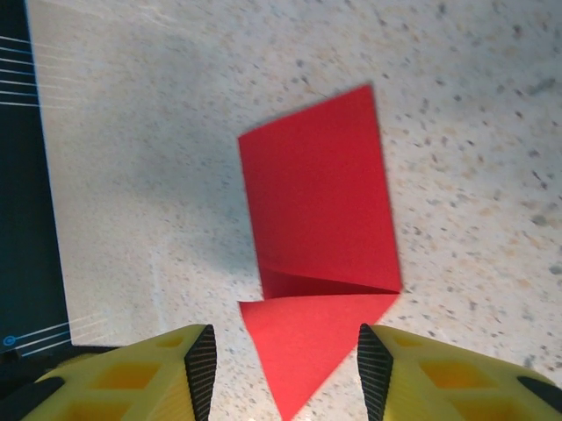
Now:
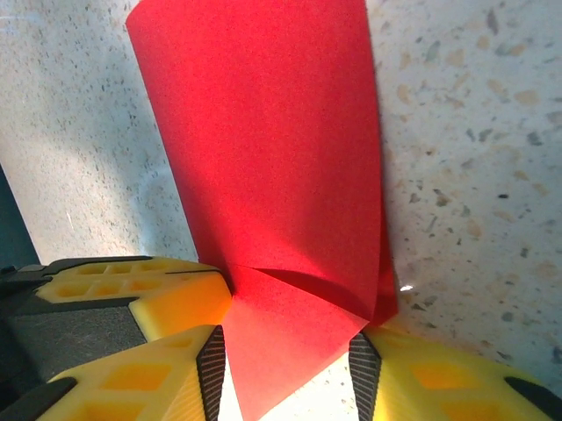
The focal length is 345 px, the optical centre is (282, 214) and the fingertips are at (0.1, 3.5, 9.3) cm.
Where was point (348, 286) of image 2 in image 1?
[362, 278]
